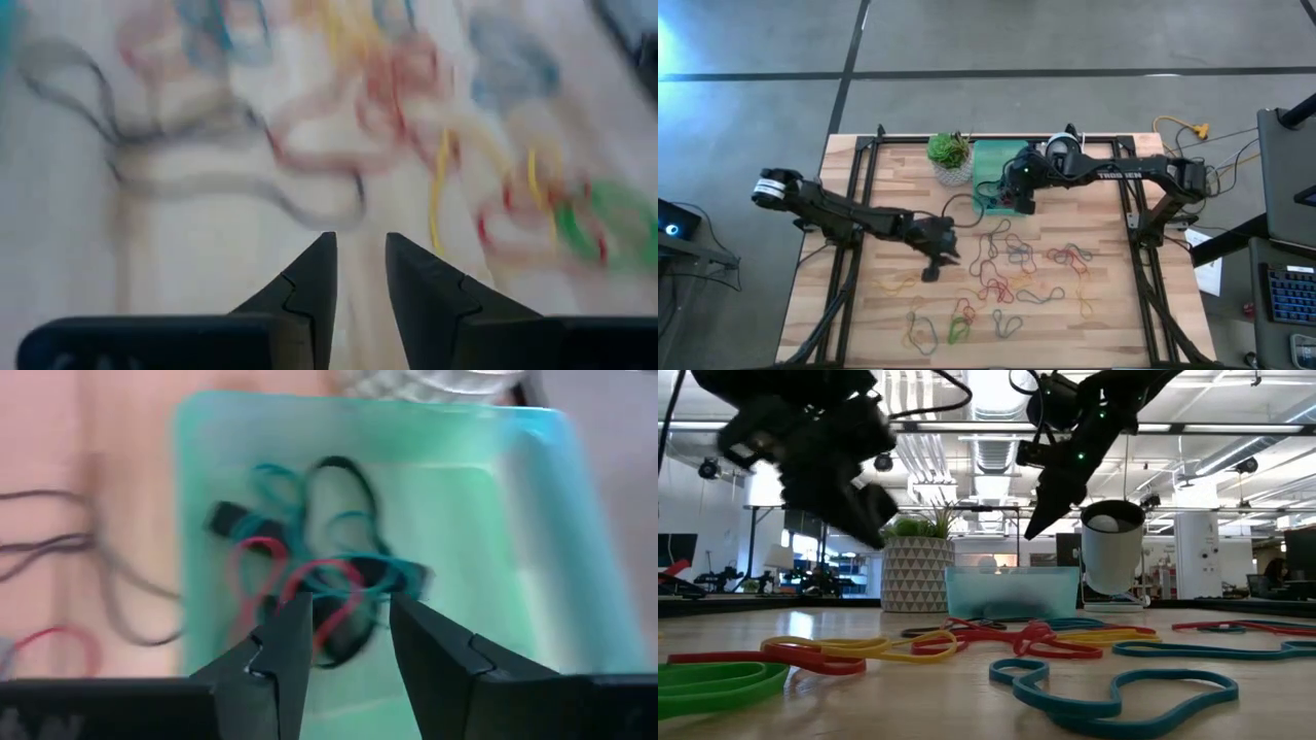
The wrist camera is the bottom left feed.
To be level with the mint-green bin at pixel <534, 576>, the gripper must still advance 14.9cm.
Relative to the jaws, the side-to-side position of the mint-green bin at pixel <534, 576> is 15.7cm to the right.
